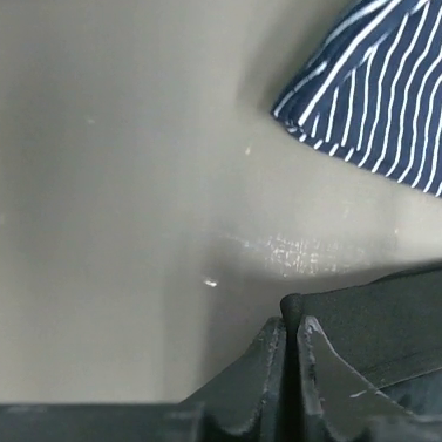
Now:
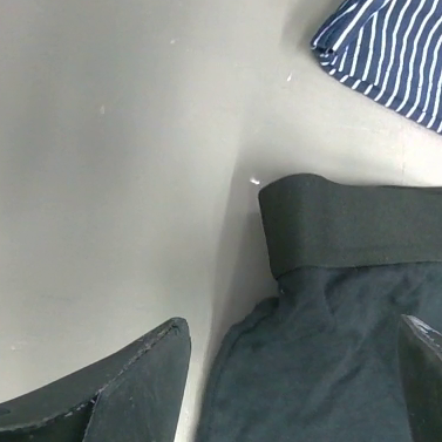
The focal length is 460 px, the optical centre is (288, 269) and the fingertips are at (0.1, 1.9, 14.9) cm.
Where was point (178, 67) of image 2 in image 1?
[102, 153]
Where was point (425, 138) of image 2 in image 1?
[421, 204]
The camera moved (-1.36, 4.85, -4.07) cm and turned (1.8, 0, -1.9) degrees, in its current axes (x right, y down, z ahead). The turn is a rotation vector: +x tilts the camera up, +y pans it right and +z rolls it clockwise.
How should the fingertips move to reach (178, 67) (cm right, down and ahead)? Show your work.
In image 1: (102, 153)
Lens distortion: small
Corrected for the turn = (102, 153) rotated by (-1.8, 0, 1.9) degrees = (107, 162)
Shift in y = 162 - 67 = 95 px
Pixels from centre = 162 - 269 = -107 px
Depth = (focal length × move down - pixels from centre × move ahead) / shift = (460 × 4.85 - (-107) × (-4.07)) / 95 = (2231 - 435.49) / 95 = 1795.51 / 95 = 18.9 cm
Right of the camera = (x - centre x) × depth / focal length = (178 - 288) × 18.9 / 460 = -4.5 cm
Down from the camera = (y - centre y) × depth / focal length = (67 - 269) × 18.9 / 460 = -8.3 cm
Offset = (right, down, depth) - fingertips = (-4.5, -8.3, 18.9) - (0.1, 1.9, 14.9) = (-4.6, -10.2, 4.0) cm
Would the fingertips close on that exact spot? no
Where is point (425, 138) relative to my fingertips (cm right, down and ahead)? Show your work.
In image 1: (421, 204)
Lens distortion: small
Corrected for the turn = (421, 204) rotated by (-1.8, 0, 1.9) degrees = (422, 223)
Shift in y = 223 - 138 = 85 px
Pixels from centre = 223 - 269 = -46 px
Depth = (focal length × move down - pixels from centre × move ahead) / shift = (460 × 4.85 - (-46) × (-4.07)) / 85 = (2231 - 187.22) / 85 = 2043.78 / 85 = 24.0 cm
Right of the camera = (x - centre x) × depth / focal length = (425 - 288) × 24.0 / 460 = 7.1 cm
Down from the camera = (y - centre y) × depth / focal length = (138 - 269) × 24.0 / 460 = -6.8 cm
Offset = (right, down, depth) - fingertips = (7.1, -6.8, 24.0) - (0.1, 1.9, 14.9) = (7.0, -8.7, 9.1) cm
Would the fingertips close on that exact spot? no
